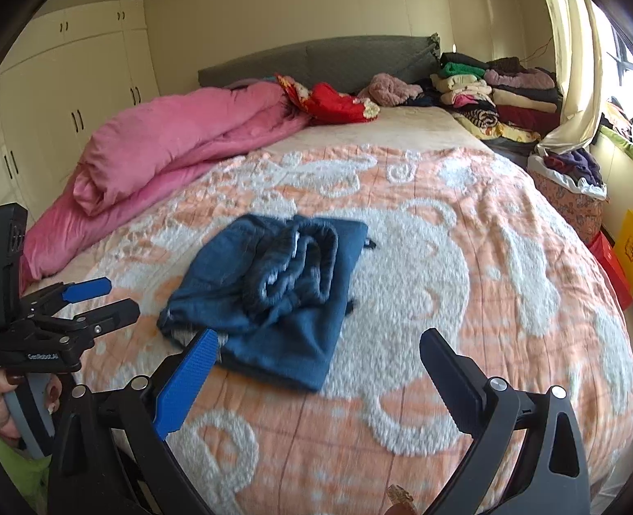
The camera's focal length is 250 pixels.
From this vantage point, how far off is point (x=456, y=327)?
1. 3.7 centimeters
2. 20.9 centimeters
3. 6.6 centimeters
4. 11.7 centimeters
2
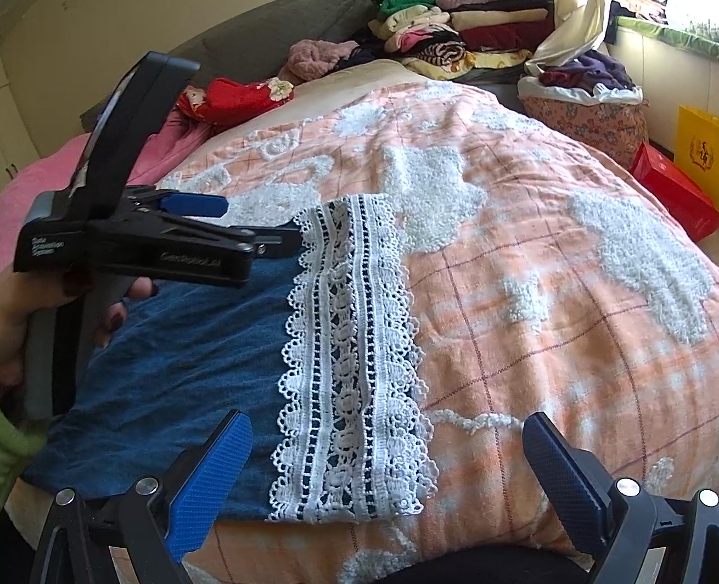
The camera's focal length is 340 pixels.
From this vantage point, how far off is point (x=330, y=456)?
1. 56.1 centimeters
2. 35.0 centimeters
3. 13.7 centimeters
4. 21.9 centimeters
3
